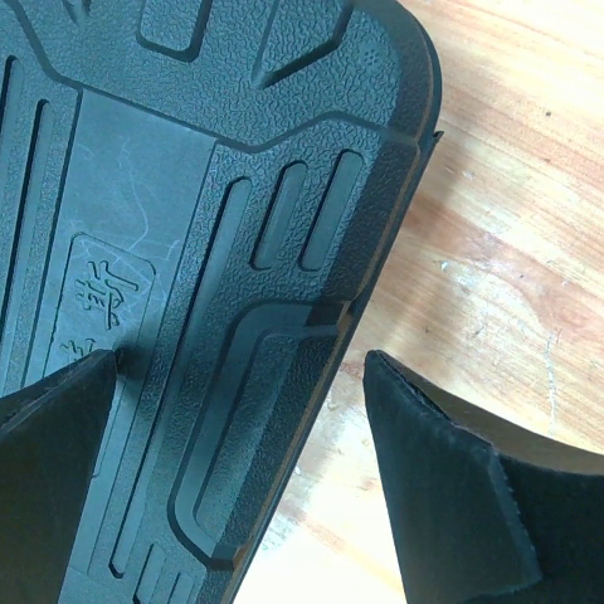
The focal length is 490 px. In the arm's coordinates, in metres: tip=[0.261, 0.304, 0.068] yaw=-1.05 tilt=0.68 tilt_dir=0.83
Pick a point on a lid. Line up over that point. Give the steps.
Lid: at (150, 164)
Spot straight below the gripper: (236, 363)
Gap right in the image ≈ -0.020 m
Gap up in the image ≈ 0.059 m
Image right, in the arm's axes = (cos(yaw), sin(yaw)) = (cos(-1.05), sin(-1.05)) = (0.498, -0.867)
Image up, in the arm's axes = (-sin(yaw), cos(yaw)) = (0.867, 0.498)
Move = gap right × image right + gap up × image up = -0.020 × (0.498, -0.867) + 0.059 × (0.867, 0.498) = (0.041, 0.047) m
New position = tip + move = (0.261, 0.304) + (0.041, 0.047) = (0.302, 0.351) m
Length of the move = √(0.041² + 0.047²) = 0.062 m
Lined up before the move (within 0.02 m)? 0.062 ≥ 0.02, so no
